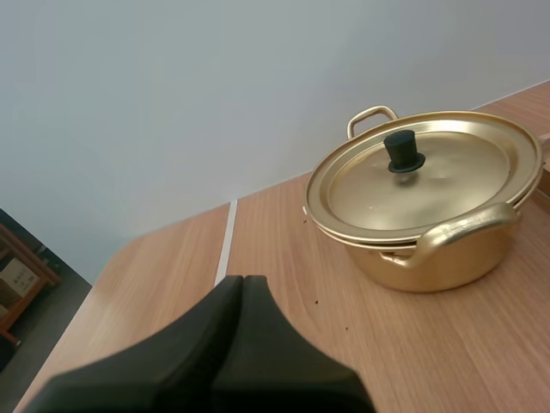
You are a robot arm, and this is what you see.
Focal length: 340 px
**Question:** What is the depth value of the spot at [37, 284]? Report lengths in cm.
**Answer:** 191.1 centimetres

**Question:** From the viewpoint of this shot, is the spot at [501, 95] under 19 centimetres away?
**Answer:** nope

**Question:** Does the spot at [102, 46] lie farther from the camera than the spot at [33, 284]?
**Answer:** nope

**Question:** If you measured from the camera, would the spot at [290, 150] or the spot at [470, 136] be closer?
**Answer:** the spot at [470, 136]

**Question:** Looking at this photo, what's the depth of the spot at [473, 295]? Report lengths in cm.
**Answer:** 23.5 centimetres

